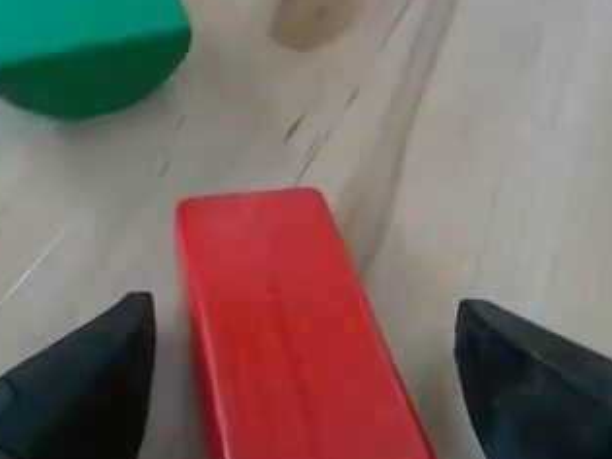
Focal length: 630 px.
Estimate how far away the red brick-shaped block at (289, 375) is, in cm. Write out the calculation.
Real size ≈ 2.6 cm
Edge pixels: (201, 387), (392, 363)
Apparent size = √((392 − 201)² + (387 − 363)²) = 193 px
Distance = focal length × real size / apparent size = 630 × 2.6 / 193 = 8.5 cm
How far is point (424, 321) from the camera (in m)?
0.108
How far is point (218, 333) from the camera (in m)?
0.088
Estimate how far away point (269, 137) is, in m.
0.119
